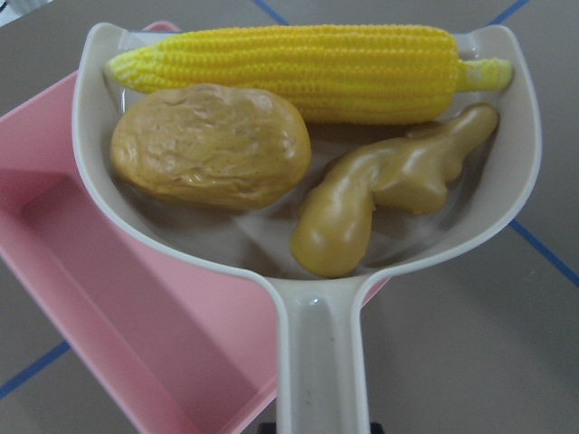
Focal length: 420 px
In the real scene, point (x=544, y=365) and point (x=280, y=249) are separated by 336 millimetres, point to point.
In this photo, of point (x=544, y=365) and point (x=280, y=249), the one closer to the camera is point (x=280, y=249).
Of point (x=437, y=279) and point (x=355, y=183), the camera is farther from point (x=437, y=279).
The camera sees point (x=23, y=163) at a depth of 385 millimetres.
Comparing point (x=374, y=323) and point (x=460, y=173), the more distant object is point (x=374, y=323).
